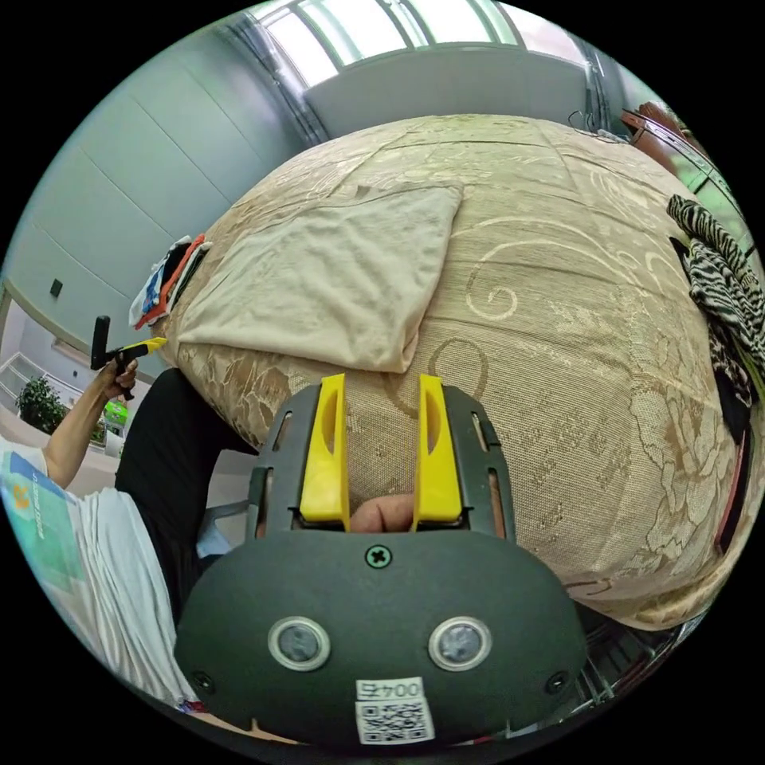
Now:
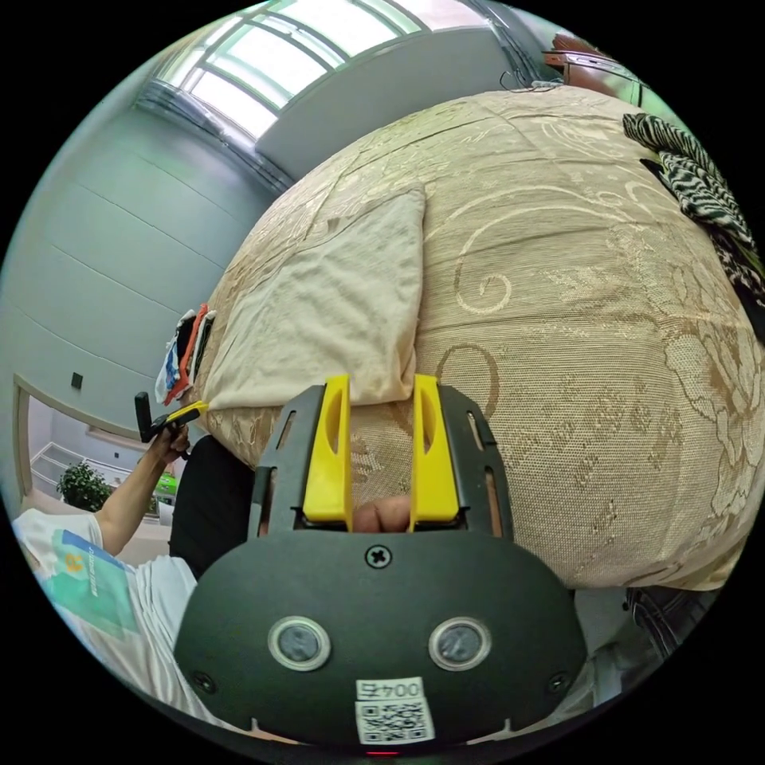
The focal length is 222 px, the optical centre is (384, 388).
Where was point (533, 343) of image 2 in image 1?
[523, 356]
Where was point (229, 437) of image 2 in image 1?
[200, 373]
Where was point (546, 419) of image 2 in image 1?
[520, 421]
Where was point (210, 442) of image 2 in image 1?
[176, 376]
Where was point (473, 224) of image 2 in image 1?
[499, 237]
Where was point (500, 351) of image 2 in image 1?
[494, 354]
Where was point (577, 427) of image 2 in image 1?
[544, 434]
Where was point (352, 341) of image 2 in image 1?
[359, 307]
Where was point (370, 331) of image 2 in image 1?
[381, 303]
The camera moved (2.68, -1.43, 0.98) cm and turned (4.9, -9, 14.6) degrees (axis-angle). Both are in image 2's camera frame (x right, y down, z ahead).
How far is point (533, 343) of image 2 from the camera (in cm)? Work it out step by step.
Match in image 1: (523, 356)
Lens distortion: too large to triangulate
Estimated depth ≈ 15.7 cm
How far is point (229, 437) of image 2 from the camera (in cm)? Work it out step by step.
Match in image 1: (200, 373)
Lens distortion: too large to triangulate
Estimated depth ≈ 41.3 cm
